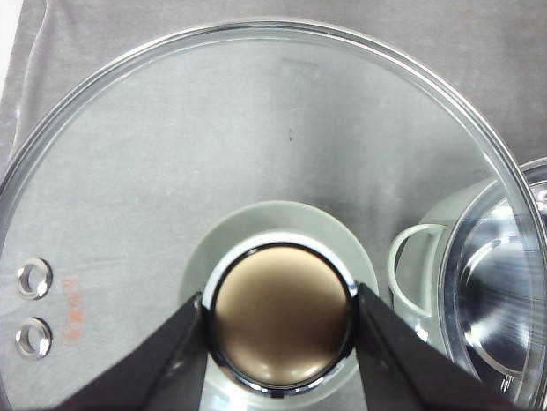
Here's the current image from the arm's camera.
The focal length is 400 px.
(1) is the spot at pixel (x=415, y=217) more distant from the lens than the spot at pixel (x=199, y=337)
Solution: Yes
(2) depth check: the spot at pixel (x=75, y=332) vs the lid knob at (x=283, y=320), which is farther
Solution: The spot at pixel (x=75, y=332)
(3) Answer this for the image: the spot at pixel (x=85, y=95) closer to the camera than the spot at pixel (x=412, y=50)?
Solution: Yes
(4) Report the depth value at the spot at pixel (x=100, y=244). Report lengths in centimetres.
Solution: 46.1 cm
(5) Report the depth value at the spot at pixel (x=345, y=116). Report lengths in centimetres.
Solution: 48.1 cm
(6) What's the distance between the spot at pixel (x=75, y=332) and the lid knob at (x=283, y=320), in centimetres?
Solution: 40.7 cm
